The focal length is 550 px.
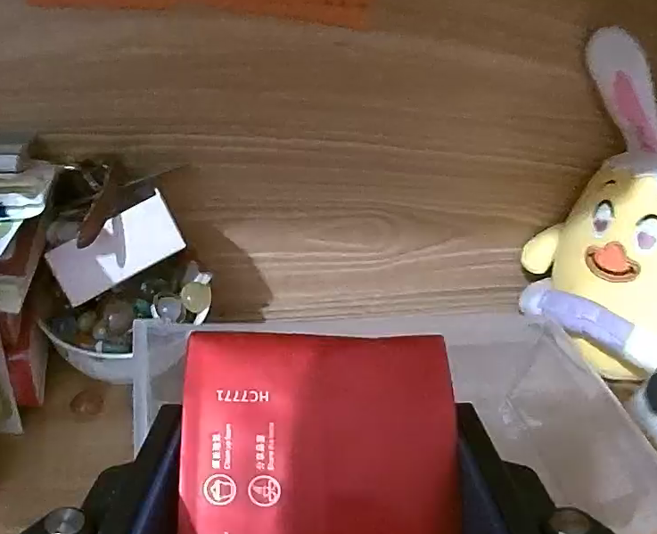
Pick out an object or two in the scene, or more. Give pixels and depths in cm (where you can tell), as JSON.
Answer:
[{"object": "clear plastic bin", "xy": [595, 441]}, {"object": "tabletop", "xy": [69, 460], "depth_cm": 26.8}]

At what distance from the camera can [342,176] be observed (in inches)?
15.06

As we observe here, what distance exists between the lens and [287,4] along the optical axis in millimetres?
303

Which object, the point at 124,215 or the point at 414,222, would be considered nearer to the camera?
the point at 124,215

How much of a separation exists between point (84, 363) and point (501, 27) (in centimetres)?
34.9

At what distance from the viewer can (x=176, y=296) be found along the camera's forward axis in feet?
1.016

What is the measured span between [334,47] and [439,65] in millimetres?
77

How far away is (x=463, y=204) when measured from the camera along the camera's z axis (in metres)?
0.430

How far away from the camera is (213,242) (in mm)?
379

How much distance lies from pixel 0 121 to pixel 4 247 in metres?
0.128

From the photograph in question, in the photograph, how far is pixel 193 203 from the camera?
0.357 meters

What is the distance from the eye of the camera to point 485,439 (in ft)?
0.328

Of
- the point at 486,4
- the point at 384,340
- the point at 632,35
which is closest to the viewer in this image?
the point at 384,340

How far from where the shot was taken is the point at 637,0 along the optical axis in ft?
1.188

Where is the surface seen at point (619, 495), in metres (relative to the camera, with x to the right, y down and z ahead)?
(0.168, 0.129, 0.264)

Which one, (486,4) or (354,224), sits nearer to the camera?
(486,4)

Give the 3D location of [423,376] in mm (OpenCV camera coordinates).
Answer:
(19, 22, 109)

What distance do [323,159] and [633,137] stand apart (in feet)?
0.849
